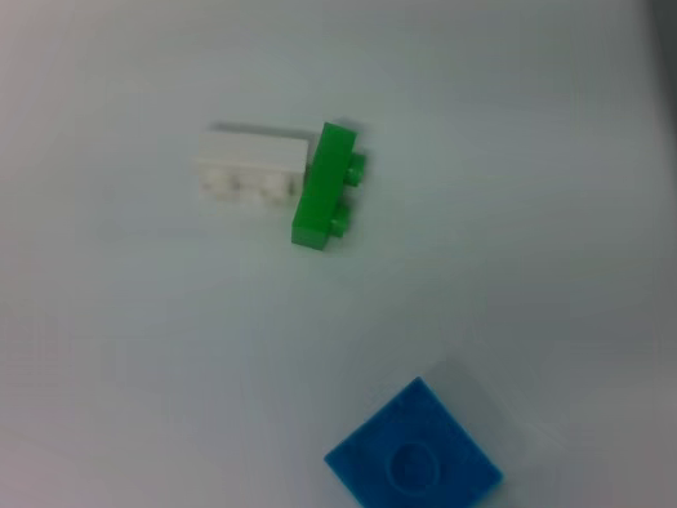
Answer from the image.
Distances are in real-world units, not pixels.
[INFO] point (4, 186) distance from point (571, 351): 162 millimeters
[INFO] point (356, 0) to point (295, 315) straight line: 101 millimeters
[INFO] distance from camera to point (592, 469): 203 millimeters
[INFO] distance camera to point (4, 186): 219 millimeters
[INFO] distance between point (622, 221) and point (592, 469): 70 millimeters
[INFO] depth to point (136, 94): 228 millimeters
